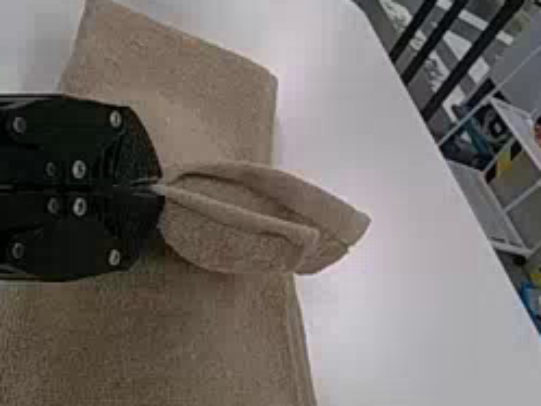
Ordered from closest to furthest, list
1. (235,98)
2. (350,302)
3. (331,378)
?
(331,378), (350,302), (235,98)

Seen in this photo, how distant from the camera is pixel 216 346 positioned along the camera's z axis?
26.2 centimetres

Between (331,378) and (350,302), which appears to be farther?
(350,302)

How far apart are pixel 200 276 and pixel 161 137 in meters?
0.112

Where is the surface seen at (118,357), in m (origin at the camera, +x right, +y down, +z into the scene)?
(-0.072, 0.074, 0.238)

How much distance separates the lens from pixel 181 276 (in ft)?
0.907

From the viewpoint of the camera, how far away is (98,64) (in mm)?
360

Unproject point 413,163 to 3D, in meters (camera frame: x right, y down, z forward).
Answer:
(0.169, -0.046, 0.541)

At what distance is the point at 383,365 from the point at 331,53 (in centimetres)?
46.5

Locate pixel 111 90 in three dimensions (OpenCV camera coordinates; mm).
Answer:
(-114, -82, 352)

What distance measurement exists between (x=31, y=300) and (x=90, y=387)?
2.00 inches

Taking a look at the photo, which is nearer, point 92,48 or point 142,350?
point 142,350

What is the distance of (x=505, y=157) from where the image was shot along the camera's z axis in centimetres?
235.7

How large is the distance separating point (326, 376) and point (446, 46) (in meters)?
4.468

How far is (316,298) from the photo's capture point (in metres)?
0.335

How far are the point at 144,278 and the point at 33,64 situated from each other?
8.36 inches

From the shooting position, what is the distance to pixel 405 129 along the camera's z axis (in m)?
0.594

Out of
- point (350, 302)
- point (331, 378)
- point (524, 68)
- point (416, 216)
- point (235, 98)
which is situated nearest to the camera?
point (331, 378)

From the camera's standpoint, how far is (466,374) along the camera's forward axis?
34.7 cm

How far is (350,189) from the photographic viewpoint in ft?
1.459

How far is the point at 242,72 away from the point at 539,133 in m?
1.927

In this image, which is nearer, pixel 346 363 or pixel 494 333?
pixel 346 363

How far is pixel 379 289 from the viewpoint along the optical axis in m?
0.369
